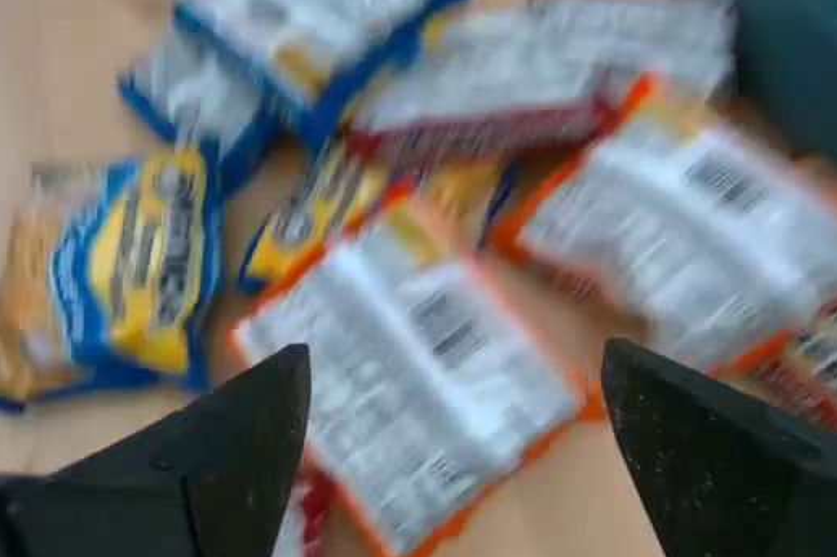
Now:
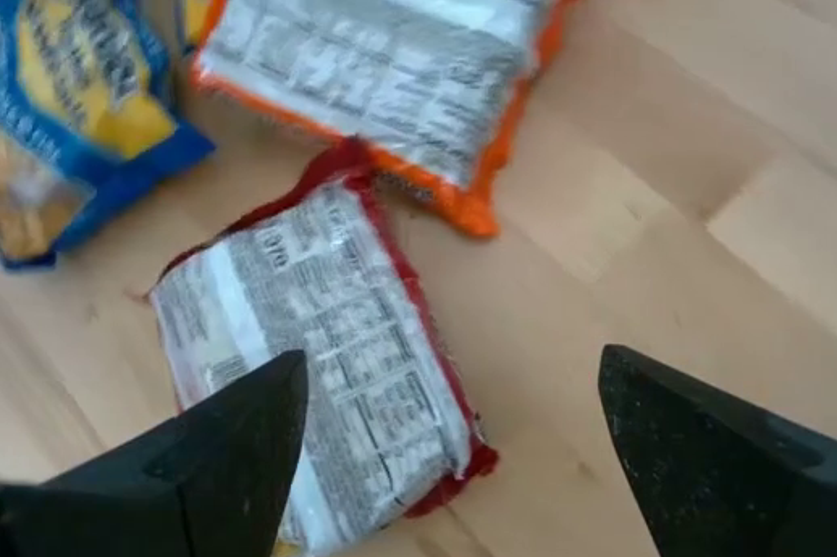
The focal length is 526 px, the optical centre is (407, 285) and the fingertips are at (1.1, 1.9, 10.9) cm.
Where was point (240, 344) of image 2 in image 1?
out of view
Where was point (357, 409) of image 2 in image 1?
out of view
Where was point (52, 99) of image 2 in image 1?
[107, 282]
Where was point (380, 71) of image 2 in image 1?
[377, 429]
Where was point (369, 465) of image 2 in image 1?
out of view
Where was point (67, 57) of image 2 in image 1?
[139, 252]
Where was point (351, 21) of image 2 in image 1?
[377, 369]
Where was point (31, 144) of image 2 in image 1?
[67, 313]
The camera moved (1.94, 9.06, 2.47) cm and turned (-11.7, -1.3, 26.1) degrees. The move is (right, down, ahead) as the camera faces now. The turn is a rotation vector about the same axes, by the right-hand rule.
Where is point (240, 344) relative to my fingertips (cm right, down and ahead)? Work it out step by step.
Same point in image 1: out of view, so can't triangulate
Depth by eye: about 18.7 cm
Right of the camera = (x - centre x) * depth / focal length = (240 - 407) * 18.7 / 526 = -5.9 cm
Down from the camera = (y - centre y) * depth / focal length = (344 - 285) * 18.7 / 526 = 2.1 cm
Offset = (right, down, depth) - fingertips = (-5.9, 2.1, 18.7) - (1.1, 1.9, 10.9) = (-7.0, 0.2, 7.8) cm
Is that point where the fingertips would close? no
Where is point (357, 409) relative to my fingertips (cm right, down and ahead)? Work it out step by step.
Same point in image 1: out of view, so can't triangulate
Depth by eye: about 17.7 cm
Right of the camera = (x - centre x) * depth / focal length = (357 - 407) * 17.7 / 526 = -1.7 cm
Down from the camera = (y - centre y) * depth / focal length = (409 - 285) * 17.7 / 526 = 4.2 cm
Offset = (right, down, depth) - fingertips = (-1.7, 4.2, 17.7) - (1.1, 1.9, 10.9) = (-2.8, 2.3, 6.8) cm
Is that point where the fingertips would close? no
